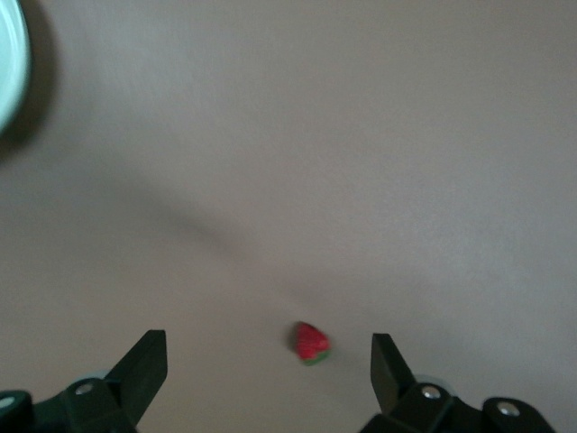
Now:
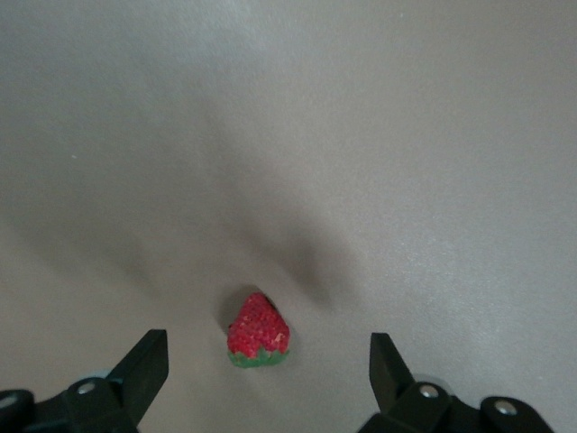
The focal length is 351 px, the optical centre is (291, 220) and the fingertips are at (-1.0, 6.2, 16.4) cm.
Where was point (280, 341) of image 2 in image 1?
[323, 345]
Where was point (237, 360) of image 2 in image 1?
[306, 362]
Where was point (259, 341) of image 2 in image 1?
[312, 348]
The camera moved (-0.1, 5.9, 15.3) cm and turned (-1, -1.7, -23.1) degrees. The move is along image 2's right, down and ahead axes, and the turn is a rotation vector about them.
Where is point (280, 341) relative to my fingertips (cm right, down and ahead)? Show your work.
In image 1: (323, 345)
Lens distortion: small
With the camera's turn undone = (323, 345) rotated by (1, 1.7, 23.1) degrees = (283, 343)
Disparity in x = 283 - 280 = 3 px, too small to triangulate
Depth ≈ 17.5 cm
Right of the camera = (x - centre x) × depth / focal length = (280 - 291) × 17.5 / 351 = -0.5 cm
Down from the camera = (y - centre y) × depth / focal length = (341 - 220) × 17.5 / 351 = 6.0 cm
From the fingertips = (right, down, depth) - fingertips = (-0.5, 6.0, 17.5) - (-1.0, 6.2, 16.4) = (0.5, -0.2, 1.1) cm
Between the fingers? maybe
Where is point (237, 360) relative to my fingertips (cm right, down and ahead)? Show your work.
In image 1: (306, 362)
Lens distortion: small
With the camera's turn undone = (306, 362) rotated by (1, 1.7, 23.1) degrees = (261, 352)
Disparity in x = 261 - 237 = 24 px
Pixels from centre = 261 - 291 = -30 px
Depth = (focal length × move right - pixels from centre × move ahead) / disparity = (351 × (-0.1) - (-30) × 15.3) / 24 = (-35.1 - (-459)) / 24 = 423.9 / 24 = 17.7 cm
Right of the camera = (x - centre x) × depth / focal length = (237 - 291) × 17.7 / 351 = -2.7 cm
Down from the camera = (y - centre y) × depth / focal length = (360 - 220) × 17.7 / 351 = 7.1 cm
From the fingertips = (right, down, depth) - fingertips = (-2.7, 7.1, 17.7) - (-1.0, 6.2, 16.4) = (-1.7, 0.9, 1.3) cm
Between the fingers? maybe
